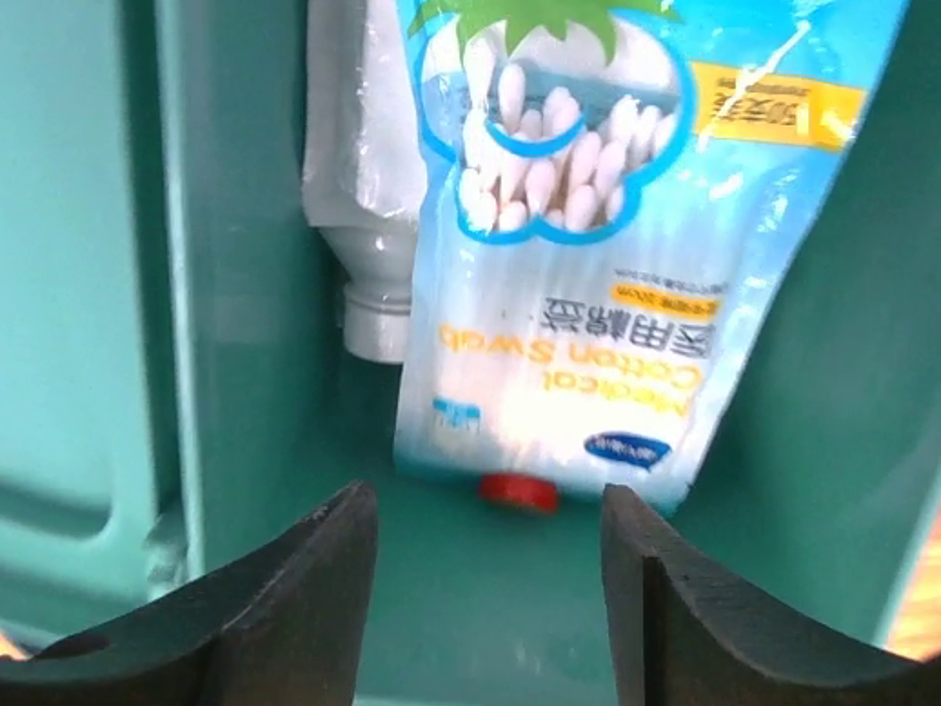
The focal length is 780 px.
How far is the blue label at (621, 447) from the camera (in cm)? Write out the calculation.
Actual span ≈ 2.2 cm
Edge pixels: (588, 439), (662, 457)
Apparent span = sqrt((662 - 588)^2 + (457 - 439)^2) = 76 px
Depth = focal length * actual span / apparent span = 780 * 2.2 / 76 = 22.6 cm
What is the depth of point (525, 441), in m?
0.228
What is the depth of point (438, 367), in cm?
20.7
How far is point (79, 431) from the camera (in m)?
0.199
